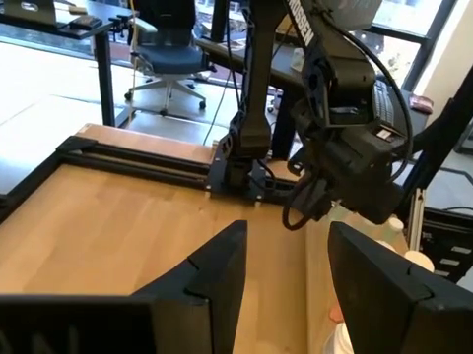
What is the lateral distance, with direction, from the gripper tips to the white bottle @ x=340, y=337 (mm)?
Right by 76mm.
Report the depth value at the white bottle @ x=340, y=337. (Unit: mm)
Around 345mm.
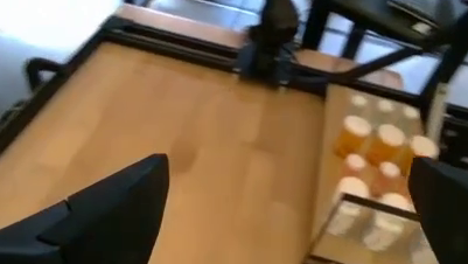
What is the lateral distance, with direction, from the gripper tips to the small bottle @ x=343, y=223 (mm)?
Right by 109mm.
Report the depth value at the small bottle @ x=343, y=223. (Unit: mm)
Around 516mm.
